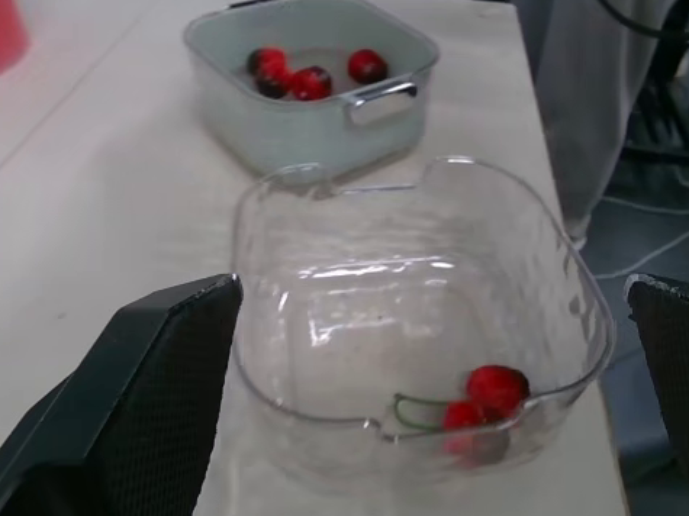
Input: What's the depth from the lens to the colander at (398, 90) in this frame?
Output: 38.7 centimeters
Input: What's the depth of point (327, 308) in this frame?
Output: 32.2 centimeters
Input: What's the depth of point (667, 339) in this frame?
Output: 8.4 centimeters
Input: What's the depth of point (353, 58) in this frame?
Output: 45.6 centimeters
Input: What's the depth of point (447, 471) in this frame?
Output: 25.3 centimeters
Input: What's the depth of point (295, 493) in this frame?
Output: 24.6 centimeters
